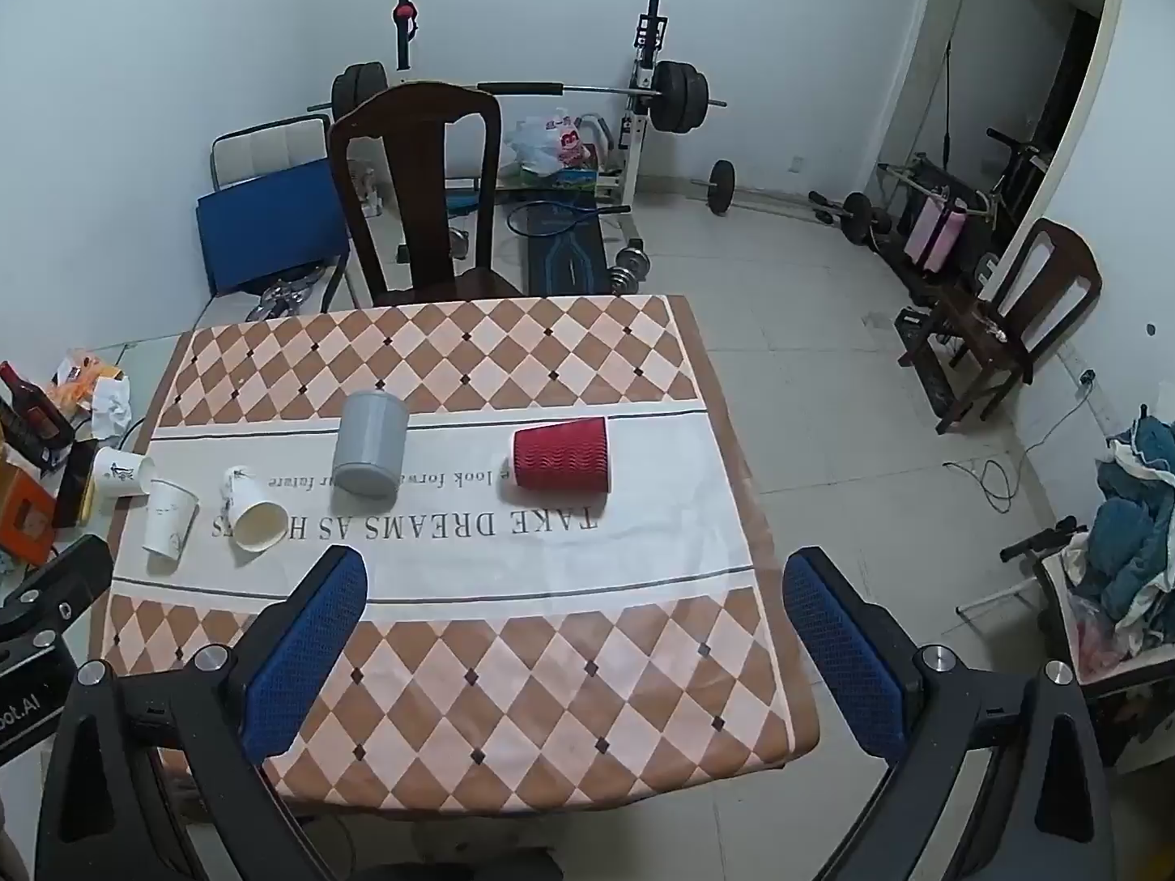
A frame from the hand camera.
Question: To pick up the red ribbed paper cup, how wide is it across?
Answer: 10.3 cm

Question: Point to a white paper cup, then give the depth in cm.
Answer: (x=254, y=512), 46.2 cm

